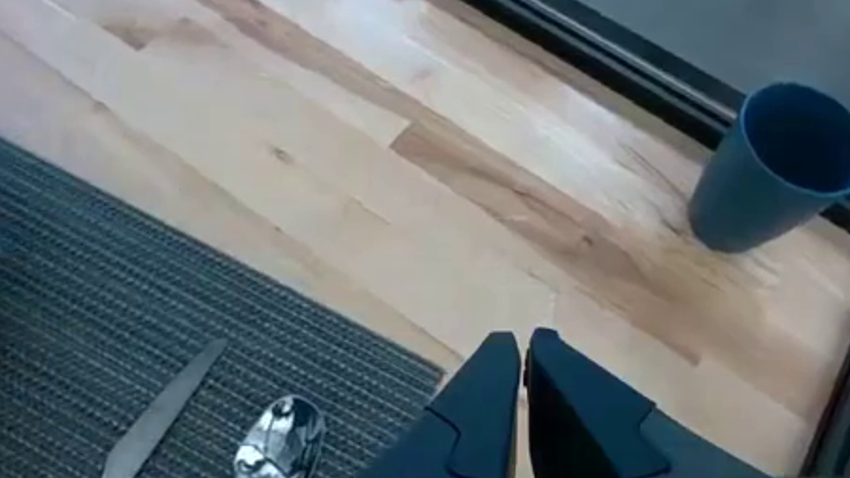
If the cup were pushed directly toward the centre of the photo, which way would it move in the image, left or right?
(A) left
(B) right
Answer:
(A) left
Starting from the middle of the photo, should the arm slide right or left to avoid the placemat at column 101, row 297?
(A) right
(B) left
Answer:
(A) right
